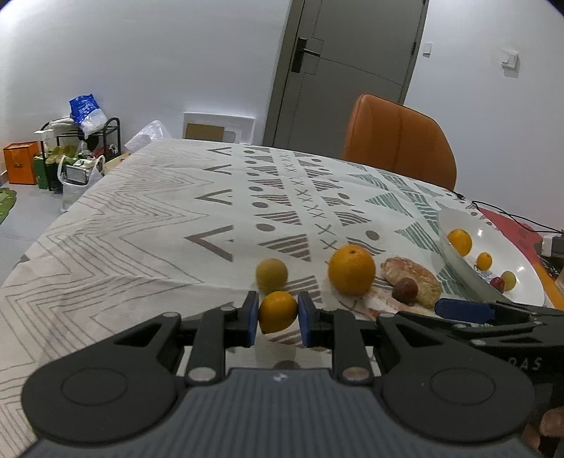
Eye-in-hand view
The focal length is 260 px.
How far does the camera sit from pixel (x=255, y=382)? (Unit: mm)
56mm.
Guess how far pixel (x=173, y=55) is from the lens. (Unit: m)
1.222m.
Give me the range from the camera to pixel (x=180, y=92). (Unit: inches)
54.1in.
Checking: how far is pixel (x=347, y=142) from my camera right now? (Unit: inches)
25.7in.
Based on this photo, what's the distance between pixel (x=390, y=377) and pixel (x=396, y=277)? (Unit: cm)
19.6cm.
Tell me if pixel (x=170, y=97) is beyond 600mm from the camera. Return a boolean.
True
